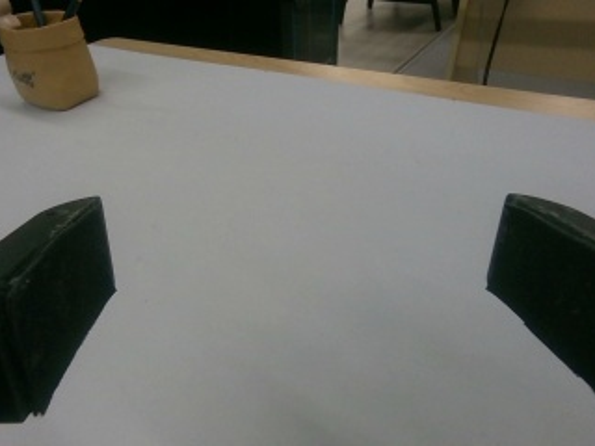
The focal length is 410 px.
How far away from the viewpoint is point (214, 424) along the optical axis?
151mm

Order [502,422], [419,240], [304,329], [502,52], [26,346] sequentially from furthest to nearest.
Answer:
1. [502,52]
2. [419,240]
3. [304,329]
4. [502,422]
5. [26,346]

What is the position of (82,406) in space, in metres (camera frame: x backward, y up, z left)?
(-0.156, -0.074, 0.086)

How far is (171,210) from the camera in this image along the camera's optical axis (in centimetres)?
25.6

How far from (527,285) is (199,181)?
233mm

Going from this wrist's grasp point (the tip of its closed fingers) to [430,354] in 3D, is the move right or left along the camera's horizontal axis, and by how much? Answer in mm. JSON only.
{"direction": "right", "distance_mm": 54}

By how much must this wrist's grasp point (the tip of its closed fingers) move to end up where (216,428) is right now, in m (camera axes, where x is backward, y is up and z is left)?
(-0.037, -0.071, 0.032)

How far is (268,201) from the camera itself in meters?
0.260

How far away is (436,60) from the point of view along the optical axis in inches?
101.68

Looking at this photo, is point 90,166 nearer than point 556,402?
No

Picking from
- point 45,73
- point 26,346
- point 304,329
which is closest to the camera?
point 26,346

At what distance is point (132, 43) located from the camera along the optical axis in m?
0.632

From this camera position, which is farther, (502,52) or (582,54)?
(502,52)

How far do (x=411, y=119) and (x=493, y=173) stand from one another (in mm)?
94

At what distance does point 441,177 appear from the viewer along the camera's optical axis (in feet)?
0.902

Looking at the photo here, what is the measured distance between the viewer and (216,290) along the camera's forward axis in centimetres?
20.3

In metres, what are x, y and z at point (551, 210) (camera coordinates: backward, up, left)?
(-0.081, 0.002, -0.049)

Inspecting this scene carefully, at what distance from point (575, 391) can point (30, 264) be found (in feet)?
0.605

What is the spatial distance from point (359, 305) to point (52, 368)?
14.7cm

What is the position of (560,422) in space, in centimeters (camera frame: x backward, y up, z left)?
(-14.9, -7.1, -9.3)

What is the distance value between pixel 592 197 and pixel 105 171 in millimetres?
324

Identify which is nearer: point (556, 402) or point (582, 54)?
point (556, 402)

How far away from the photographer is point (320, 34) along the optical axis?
6.346 ft

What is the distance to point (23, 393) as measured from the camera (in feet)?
0.195

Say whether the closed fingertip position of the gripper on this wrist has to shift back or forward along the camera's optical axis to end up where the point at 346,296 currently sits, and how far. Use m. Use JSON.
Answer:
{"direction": "forward", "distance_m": 0.085}

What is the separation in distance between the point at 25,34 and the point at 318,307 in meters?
0.357

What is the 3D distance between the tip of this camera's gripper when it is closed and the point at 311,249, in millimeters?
112
